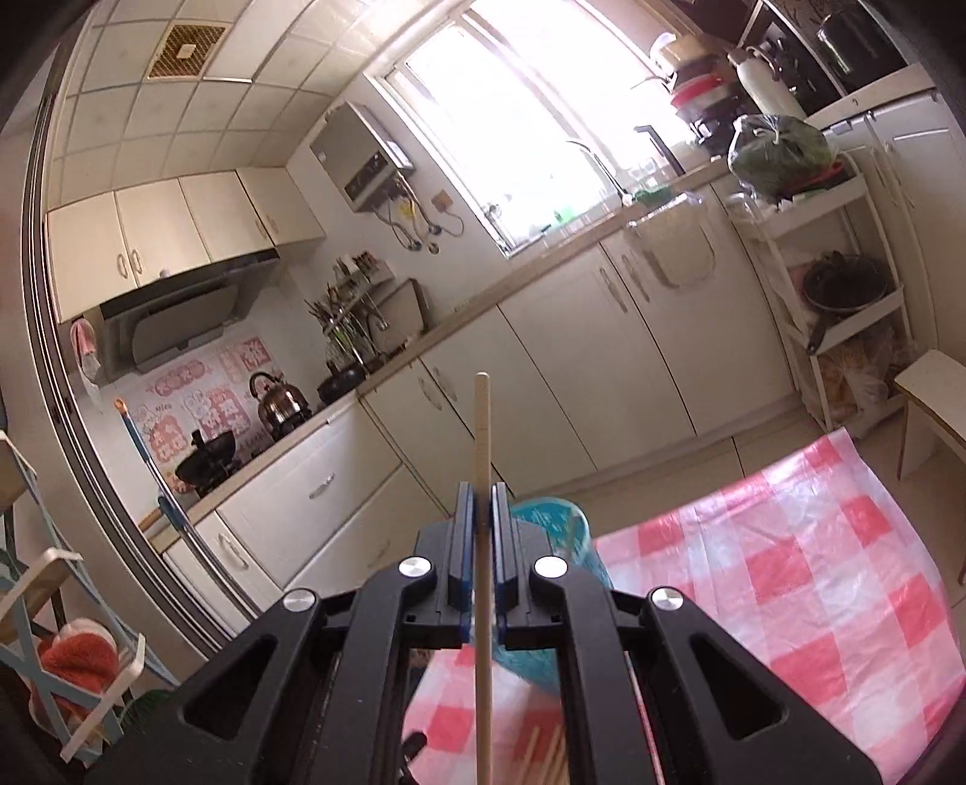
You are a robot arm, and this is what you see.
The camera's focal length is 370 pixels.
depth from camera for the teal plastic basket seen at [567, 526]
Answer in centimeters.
Approximately 26.4 centimetres.
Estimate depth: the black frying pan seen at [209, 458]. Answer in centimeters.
About 105.4 centimetres from the camera.
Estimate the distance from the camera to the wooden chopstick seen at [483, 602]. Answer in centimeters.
Roughly 11.2 centimetres.
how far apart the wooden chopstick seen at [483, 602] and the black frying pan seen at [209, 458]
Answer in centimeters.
roughly 136.4 centimetres
